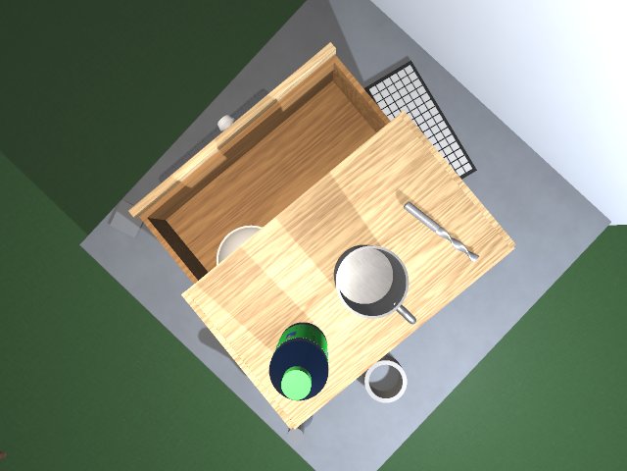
**From the bottle at [300, 362], how far is the spot at [403, 73]? Reply in plain English.**
The Euclidean distance from the bottle at [300, 362] to the spot at [403, 73] measures 773 mm.

**The mug at [372, 282] nearer to the lens than the bottle at [300, 362]? Return a boolean.**
False

**what's the real distance the mug at [372, 282] to the spot at [391, 77]
Reply in plain English.**
The distance from the mug at [372, 282] to the spot at [391, 77] is 604 mm.

**If you measured straight from the spot at [460, 173] to the spot at [373, 82] with a ruler, what would you get? Reply in plain English.**
The Euclidean distance from the spot at [460, 173] to the spot at [373, 82] measures 294 mm.

